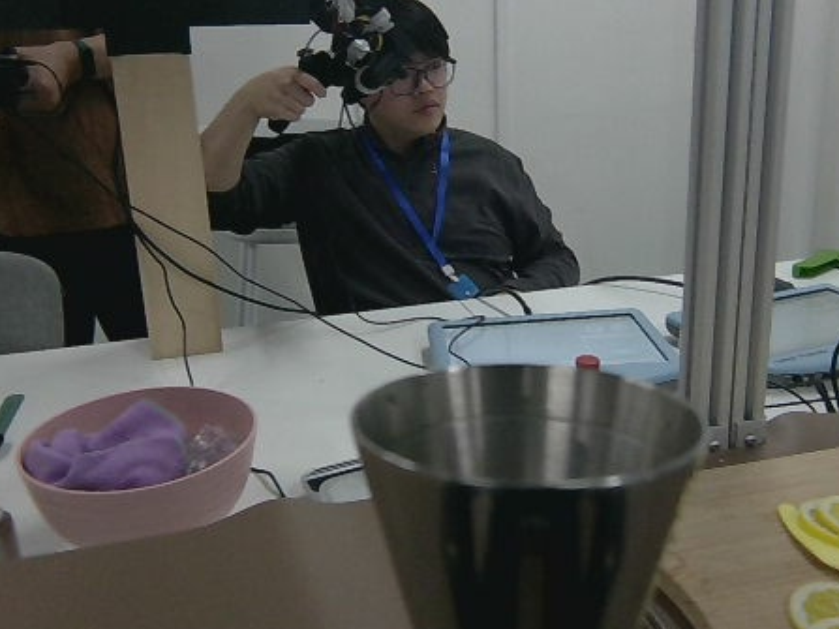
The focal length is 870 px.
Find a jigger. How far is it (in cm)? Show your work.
Location: (530, 543)
Edge pixels: (383, 533), (669, 533)
Size in the image = 669 − 383 = 286 px
Physical size ≈ 5.6 cm
Depth = focal length × physical size ÷ size in the image = 870 × 5.6 ÷ 286 = 17.0 cm
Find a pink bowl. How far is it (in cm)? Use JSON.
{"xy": [136, 459], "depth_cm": 69.1}
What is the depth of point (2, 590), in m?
0.534
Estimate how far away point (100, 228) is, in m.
1.458
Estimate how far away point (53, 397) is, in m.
1.050
